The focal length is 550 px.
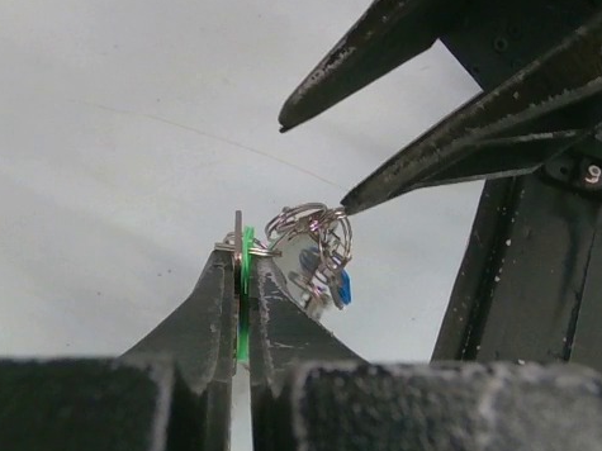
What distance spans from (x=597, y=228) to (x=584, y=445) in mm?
462

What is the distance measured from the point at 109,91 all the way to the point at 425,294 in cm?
31.2

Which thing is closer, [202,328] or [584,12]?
[202,328]

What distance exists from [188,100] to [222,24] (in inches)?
3.64

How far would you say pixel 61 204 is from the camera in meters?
0.415

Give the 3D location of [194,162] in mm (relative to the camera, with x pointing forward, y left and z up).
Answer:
(441, 88, 52)

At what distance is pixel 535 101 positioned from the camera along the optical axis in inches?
5.66

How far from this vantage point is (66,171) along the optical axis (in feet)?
1.401

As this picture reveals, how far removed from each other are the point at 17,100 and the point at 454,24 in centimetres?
39.6

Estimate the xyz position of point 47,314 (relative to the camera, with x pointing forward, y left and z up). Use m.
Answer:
(0.381, 0.183, -0.064)

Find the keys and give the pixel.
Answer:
[325,271]

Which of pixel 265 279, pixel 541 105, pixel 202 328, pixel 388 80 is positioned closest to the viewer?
pixel 202 328

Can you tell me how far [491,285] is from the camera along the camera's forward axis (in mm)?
422

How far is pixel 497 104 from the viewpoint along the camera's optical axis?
0.481ft

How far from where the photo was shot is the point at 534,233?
44.0cm

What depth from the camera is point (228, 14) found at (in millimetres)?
508

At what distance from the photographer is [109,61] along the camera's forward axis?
475mm

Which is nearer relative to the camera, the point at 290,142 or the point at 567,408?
the point at 567,408
